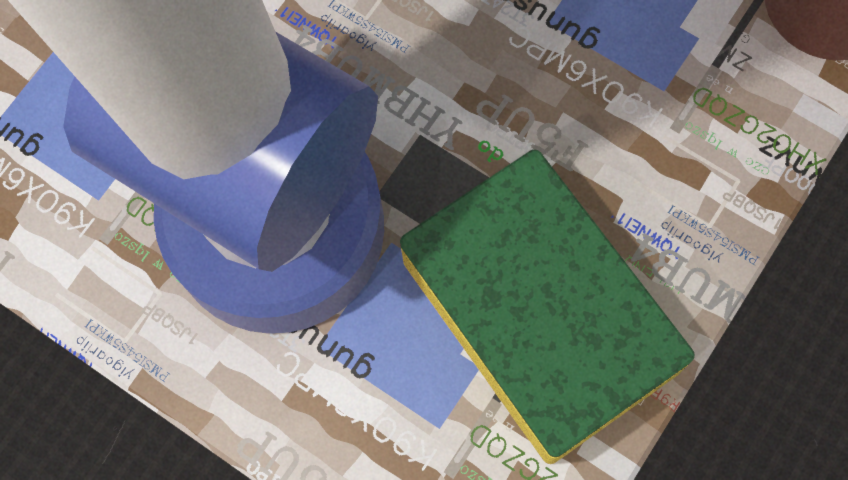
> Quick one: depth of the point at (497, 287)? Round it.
Around 43 cm
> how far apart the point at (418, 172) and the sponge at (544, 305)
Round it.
Around 8 cm
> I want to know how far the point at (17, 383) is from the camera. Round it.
Around 111 cm
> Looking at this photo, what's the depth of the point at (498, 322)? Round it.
Around 43 cm
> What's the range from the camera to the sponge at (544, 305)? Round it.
Around 43 cm
